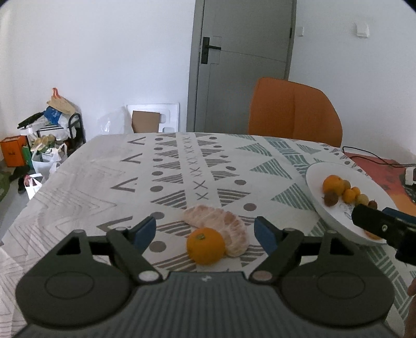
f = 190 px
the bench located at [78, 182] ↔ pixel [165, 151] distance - 185 millimeters.
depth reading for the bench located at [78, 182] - 277 millimeters.
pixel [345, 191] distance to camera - 282 millimeters.
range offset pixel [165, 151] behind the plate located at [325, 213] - 171 millimeters.
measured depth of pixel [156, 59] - 1357 millimeters.
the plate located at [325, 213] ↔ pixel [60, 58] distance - 2100 millimeters.
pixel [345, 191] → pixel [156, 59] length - 1599 millimeters.
